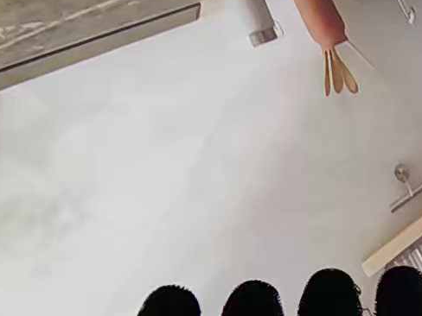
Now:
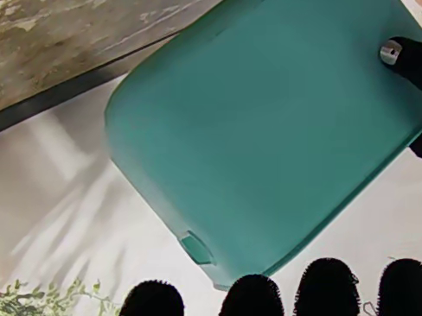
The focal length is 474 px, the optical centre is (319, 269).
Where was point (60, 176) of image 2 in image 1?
out of view
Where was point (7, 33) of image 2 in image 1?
out of view
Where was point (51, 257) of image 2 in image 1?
out of view
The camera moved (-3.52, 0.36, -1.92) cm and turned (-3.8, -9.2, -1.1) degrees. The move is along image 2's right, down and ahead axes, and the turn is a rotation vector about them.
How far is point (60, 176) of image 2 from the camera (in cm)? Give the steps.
Same point in image 1: out of view, so can't triangulate
Estimated depth ≈ 54.2 cm
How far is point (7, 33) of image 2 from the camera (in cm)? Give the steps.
Same point in image 1: out of view, so can't triangulate
Estimated depth ≈ 31.7 cm
